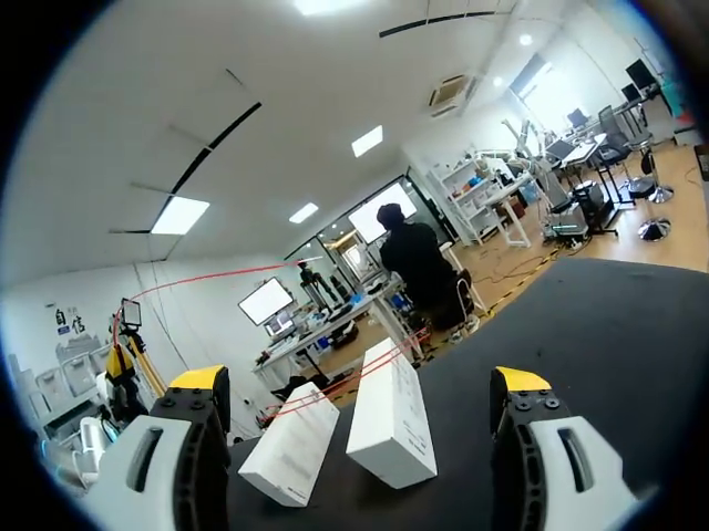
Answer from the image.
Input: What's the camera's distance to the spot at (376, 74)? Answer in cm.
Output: Approx. 188.4 centimeters
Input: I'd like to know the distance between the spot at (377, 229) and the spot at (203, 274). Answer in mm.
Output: Approx. 2840 millimeters
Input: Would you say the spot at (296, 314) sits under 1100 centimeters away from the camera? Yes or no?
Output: Yes
